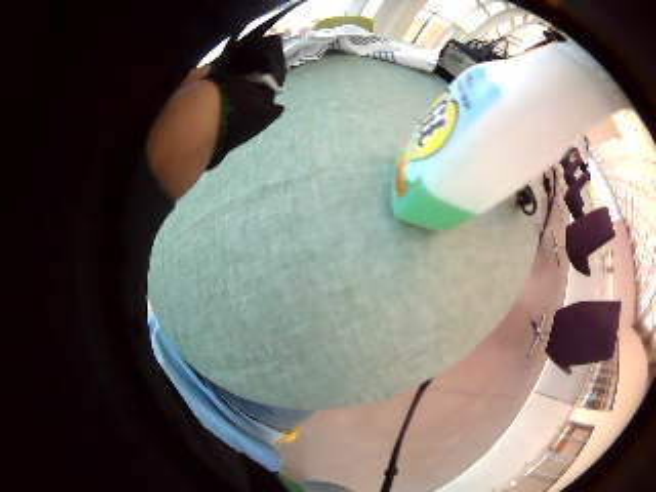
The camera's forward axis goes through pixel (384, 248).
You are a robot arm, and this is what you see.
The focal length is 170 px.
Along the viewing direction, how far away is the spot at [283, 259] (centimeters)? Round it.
It's 10 centimeters away.

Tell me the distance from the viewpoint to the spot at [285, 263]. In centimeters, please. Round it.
It's roughly 10 centimeters from the lens.

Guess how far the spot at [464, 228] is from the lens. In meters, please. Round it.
Roughly 0.14 meters.

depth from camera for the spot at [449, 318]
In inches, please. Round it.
It's about 5 inches away.

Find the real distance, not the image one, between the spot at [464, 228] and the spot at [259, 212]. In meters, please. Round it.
Straight line: 0.17 meters.

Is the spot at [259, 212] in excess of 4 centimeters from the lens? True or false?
true

